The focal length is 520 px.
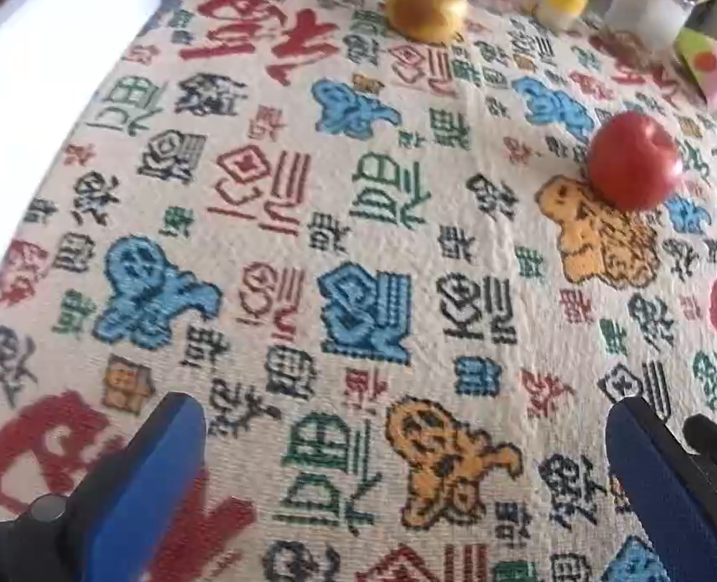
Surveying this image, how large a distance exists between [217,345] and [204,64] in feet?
0.681

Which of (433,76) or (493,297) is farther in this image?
(433,76)

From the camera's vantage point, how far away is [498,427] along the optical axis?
214mm

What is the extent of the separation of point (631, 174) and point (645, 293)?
7.5cm

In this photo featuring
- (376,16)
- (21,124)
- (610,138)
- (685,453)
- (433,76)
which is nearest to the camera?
(685,453)

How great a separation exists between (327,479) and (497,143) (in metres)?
0.239

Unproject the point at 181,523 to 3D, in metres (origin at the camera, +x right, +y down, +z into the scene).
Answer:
(-0.066, 0.086, 0.170)

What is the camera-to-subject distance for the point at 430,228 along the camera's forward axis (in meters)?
0.272

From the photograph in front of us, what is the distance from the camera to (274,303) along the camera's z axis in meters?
0.229

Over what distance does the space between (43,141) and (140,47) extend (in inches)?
4.98

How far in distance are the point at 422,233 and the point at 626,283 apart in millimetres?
127

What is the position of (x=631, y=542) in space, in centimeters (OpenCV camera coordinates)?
(11.9, 11.6, 19.0)

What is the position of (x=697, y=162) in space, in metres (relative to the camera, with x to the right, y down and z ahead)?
(0.301, -0.112, 0.380)

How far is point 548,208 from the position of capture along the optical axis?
0.979 feet

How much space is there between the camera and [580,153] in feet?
1.119

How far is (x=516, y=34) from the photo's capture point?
0.432m

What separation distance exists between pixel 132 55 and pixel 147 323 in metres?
0.212

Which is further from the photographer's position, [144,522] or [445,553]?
[445,553]

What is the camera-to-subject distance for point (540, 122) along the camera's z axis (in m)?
0.352

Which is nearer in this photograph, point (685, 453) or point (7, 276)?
point (685, 453)

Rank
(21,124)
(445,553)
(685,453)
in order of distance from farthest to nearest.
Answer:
(21,124)
(445,553)
(685,453)

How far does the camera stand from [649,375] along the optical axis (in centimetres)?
24.3

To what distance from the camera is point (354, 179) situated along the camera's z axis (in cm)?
28.1
